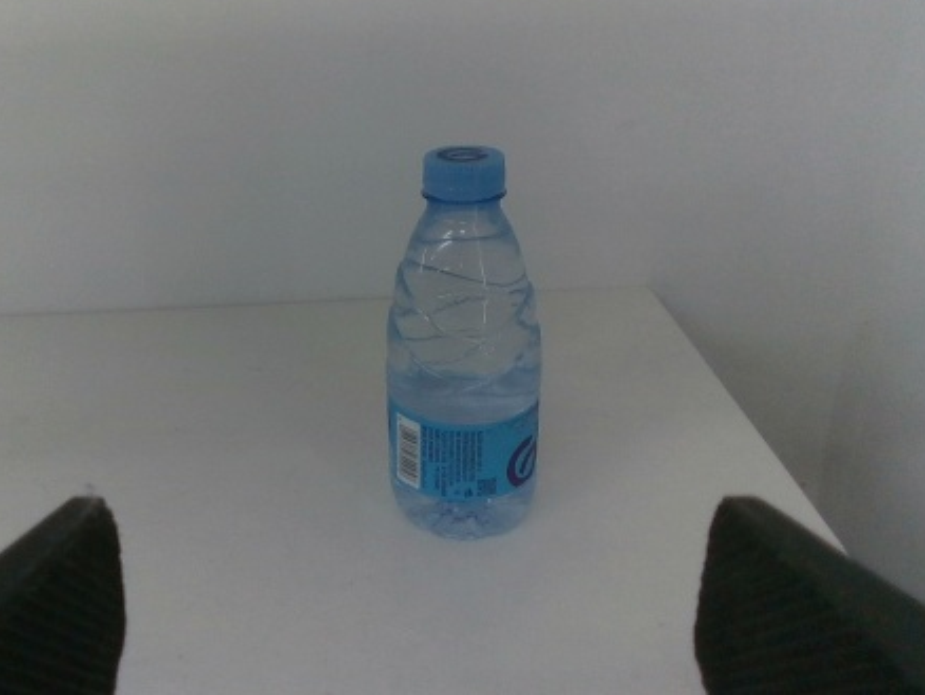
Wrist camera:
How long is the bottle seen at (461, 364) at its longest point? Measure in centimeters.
17
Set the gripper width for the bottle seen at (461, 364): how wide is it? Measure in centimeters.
6
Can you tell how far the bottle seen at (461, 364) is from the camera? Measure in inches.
15
